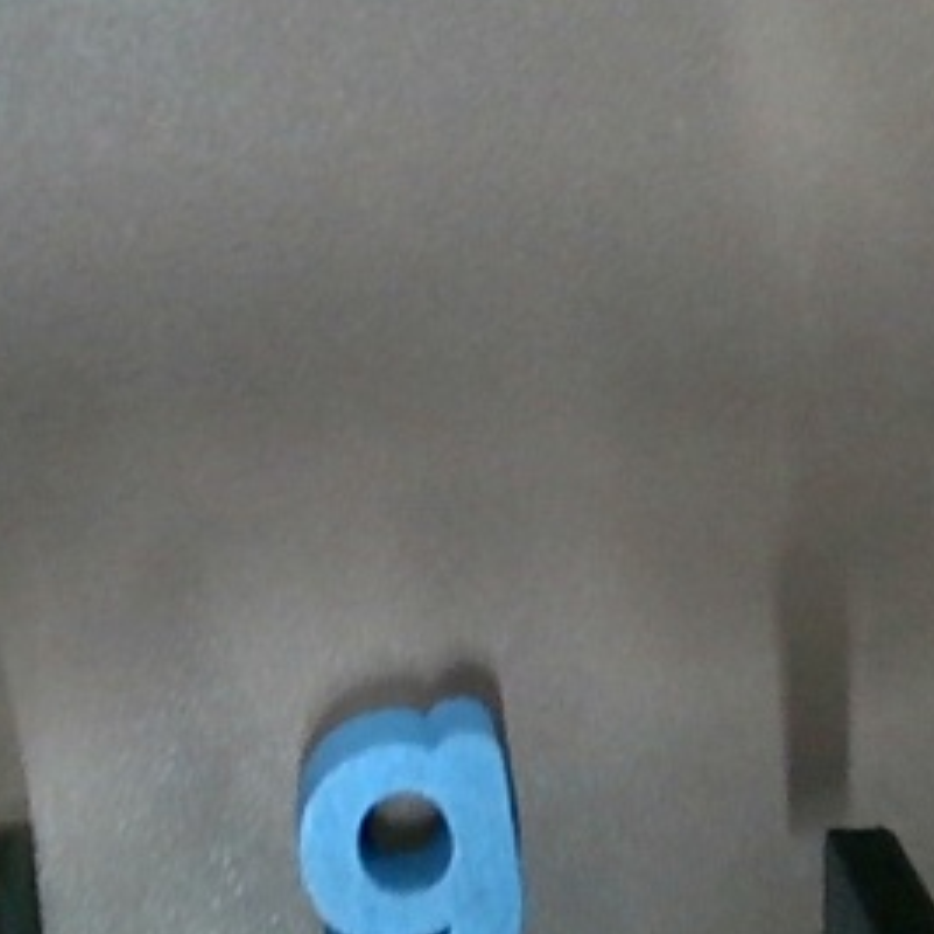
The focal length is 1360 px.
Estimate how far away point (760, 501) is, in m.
0.154
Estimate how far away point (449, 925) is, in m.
0.148
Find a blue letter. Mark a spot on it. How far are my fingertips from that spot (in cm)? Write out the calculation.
Where the fingertips would meet: pixel (429, 851), depth ≈ 16.4 cm
Blue letter: pixel (421, 921), depth ≈ 14.7 cm
Forward = object depth − fingertip depth = 14.7 − 16.4 = -1.7 cm
Right of the fingertips ≈ 0.0 cm
Down from the fingertips ≈ 0.2 cm
Straight-line distance = √(forward² + right² + down²) = √((-1.7)² + 0.0² + 0.2²) = 1.7 cm
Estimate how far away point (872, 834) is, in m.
0.143
